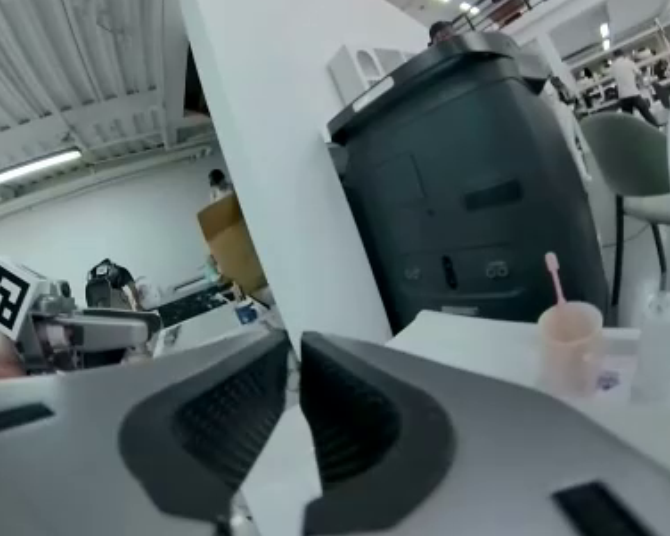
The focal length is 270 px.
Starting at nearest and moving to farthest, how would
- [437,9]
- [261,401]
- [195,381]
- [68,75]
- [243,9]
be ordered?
[195,381] → [261,401] → [243,9] → [68,75] → [437,9]

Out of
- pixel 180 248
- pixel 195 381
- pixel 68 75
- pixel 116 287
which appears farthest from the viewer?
pixel 180 248

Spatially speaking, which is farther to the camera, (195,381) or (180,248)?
(180,248)

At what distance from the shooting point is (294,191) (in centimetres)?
65.5

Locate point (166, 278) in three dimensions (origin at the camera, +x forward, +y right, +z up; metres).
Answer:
(3.231, -2.224, -0.235)

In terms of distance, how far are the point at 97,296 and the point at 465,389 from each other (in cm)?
350.8

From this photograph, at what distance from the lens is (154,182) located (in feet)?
9.923

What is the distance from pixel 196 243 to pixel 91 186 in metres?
1.657

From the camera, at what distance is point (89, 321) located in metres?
0.205

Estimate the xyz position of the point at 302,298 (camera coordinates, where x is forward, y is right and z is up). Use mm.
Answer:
(684, -82, -78)

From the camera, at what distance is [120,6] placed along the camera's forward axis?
87.1 cm

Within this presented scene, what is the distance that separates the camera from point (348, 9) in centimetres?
179.7

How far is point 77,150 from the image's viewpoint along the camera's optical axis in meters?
1.820

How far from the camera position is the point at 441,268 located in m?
0.664

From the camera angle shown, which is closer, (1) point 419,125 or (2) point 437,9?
(1) point 419,125

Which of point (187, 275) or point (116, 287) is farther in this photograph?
point (187, 275)

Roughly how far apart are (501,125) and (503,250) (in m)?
0.253

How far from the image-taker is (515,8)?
10.679ft

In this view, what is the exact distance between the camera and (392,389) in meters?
0.075

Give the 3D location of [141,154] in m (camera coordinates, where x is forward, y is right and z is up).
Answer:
(2.842, -2.632, 1.436)

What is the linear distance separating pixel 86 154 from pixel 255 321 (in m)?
3.371

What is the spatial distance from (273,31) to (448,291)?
2.950 ft

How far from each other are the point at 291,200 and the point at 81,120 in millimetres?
2803
